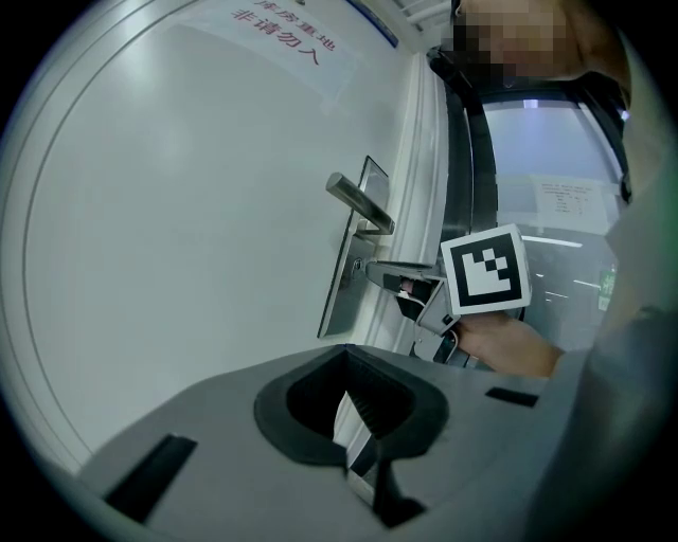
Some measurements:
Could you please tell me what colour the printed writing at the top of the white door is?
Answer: The writing on the door is red.
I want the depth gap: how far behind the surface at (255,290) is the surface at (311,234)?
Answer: 37 mm
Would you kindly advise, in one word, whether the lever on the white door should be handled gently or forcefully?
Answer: Gently
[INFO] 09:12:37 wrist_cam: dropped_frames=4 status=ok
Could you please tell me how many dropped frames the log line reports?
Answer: The log line reports 4 dropped frames.
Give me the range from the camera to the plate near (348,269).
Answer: 255 mm
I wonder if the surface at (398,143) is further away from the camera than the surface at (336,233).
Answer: yes
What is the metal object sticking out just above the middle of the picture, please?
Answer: A door handle.
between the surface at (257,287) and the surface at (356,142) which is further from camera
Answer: the surface at (356,142)
